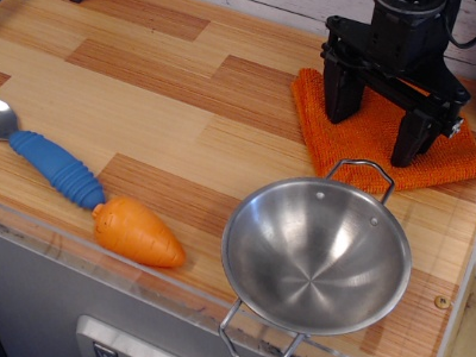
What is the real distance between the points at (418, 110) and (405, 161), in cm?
3.9
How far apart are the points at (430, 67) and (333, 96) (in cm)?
6.9
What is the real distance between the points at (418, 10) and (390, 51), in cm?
3.6
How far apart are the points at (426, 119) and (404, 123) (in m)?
0.017
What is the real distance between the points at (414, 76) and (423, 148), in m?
0.060
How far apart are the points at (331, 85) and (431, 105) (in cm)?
7.2
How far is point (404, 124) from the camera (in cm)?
42.3
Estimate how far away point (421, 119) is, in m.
0.410
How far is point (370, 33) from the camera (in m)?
0.417
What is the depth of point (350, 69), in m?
0.453
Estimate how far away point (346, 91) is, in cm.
46.5
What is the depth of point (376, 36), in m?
0.414
